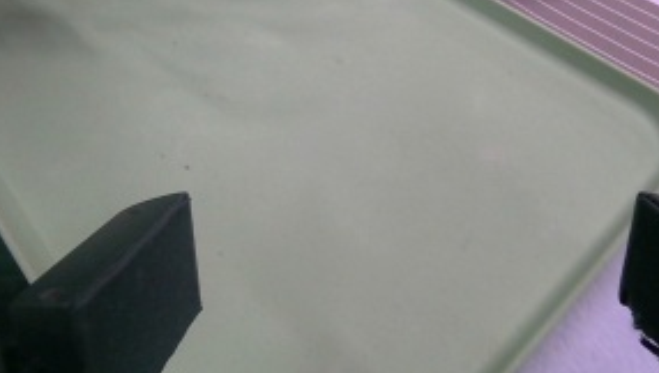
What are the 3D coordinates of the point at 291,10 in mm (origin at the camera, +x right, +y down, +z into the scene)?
(-22, -106, 302)

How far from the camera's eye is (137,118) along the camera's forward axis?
26.0 cm

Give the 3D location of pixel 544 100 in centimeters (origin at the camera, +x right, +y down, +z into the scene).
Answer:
(11.0, -4.4, 24.8)

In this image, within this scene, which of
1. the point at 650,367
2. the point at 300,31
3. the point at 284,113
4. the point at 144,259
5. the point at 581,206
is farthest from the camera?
the point at 300,31

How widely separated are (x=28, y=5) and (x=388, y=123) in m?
0.241

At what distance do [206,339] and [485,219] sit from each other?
12.3 cm

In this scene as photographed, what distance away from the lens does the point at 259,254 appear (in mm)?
212

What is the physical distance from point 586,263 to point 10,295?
23.4 centimetres

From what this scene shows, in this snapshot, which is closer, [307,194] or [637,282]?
[637,282]

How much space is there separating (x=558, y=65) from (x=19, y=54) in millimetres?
300

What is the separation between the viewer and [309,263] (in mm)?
207

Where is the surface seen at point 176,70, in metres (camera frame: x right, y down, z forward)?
(-0.083, -0.064, 0.279)

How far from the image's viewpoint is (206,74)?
27.5 cm

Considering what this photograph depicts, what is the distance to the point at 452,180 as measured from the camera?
225 millimetres

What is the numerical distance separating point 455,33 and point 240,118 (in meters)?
0.130

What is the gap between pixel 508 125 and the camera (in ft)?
0.788

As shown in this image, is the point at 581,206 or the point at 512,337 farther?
the point at 581,206

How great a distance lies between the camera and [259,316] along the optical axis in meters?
0.196

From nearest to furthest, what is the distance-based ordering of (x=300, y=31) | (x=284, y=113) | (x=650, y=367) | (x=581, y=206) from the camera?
(x=650, y=367) → (x=581, y=206) → (x=284, y=113) → (x=300, y=31)

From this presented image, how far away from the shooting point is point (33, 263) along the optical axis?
20.9cm

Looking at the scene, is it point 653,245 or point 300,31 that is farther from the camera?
point 300,31

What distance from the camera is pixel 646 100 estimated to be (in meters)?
0.236

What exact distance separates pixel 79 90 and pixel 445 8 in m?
0.210
